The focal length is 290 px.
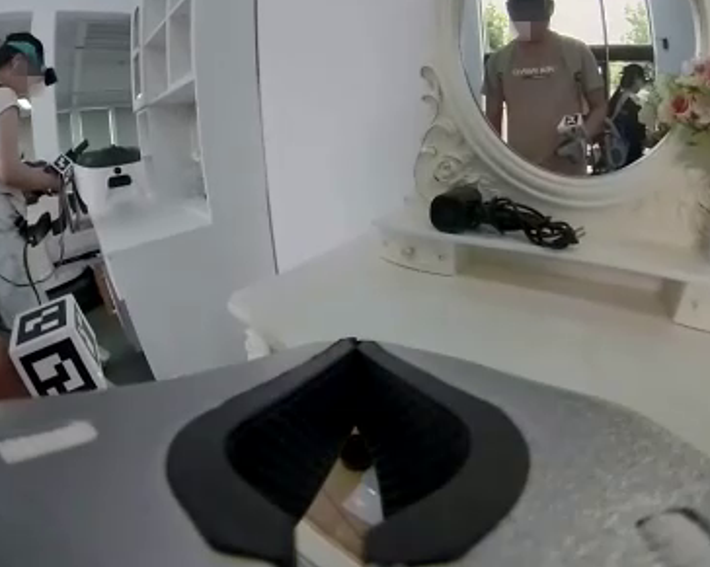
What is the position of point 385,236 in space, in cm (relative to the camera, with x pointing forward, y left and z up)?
(61.0, -6.3, 9.6)

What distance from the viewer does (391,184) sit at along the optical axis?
2.281 feet

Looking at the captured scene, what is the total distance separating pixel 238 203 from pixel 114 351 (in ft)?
4.22

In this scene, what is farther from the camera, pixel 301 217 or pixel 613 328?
pixel 301 217

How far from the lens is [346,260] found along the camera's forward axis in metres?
0.66

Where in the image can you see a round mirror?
(572, 39)

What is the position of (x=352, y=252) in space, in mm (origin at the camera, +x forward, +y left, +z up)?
(696, 7, 72)

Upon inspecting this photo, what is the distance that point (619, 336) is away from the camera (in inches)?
13.85

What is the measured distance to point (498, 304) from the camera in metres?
0.47

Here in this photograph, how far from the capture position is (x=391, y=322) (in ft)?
1.51

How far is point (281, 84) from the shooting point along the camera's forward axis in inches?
31.56

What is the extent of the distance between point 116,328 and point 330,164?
1.82 meters

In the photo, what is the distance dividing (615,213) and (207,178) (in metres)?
1.07

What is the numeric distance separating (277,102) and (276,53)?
170mm

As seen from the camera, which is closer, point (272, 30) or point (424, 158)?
point (424, 158)

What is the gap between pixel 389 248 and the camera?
24.09 inches

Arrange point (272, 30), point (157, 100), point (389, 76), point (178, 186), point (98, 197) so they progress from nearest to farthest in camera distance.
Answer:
1. point (389, 76)
2. point (272, 30)
3. point (157, 100)
4. point (178, 186)
5. point (98, 197)

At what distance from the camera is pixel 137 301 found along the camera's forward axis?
0.83 m
